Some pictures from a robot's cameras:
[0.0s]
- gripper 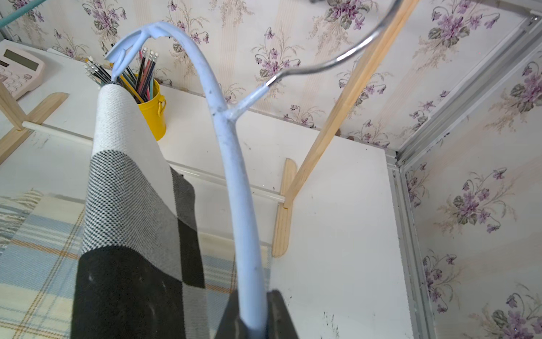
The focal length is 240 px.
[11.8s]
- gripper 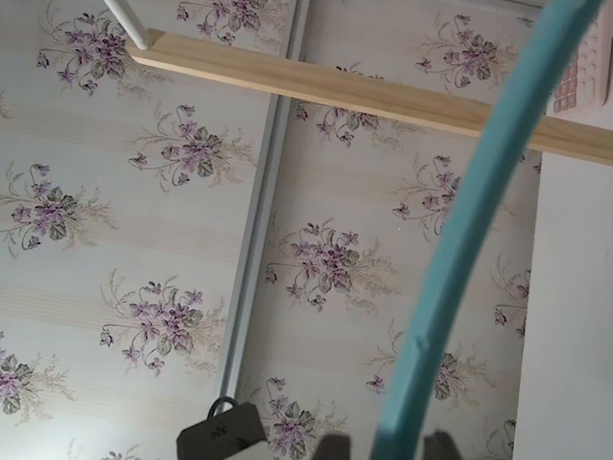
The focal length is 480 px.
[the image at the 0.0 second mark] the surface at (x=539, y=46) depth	48.0 cm
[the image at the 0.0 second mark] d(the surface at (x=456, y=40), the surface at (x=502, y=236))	36.3 cm
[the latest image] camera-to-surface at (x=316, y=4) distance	72.8 cm
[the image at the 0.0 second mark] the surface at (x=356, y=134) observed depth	74.4 cm
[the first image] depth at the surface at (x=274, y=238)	49.7 cm
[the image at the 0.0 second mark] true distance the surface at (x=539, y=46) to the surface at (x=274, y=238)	58.6 cm
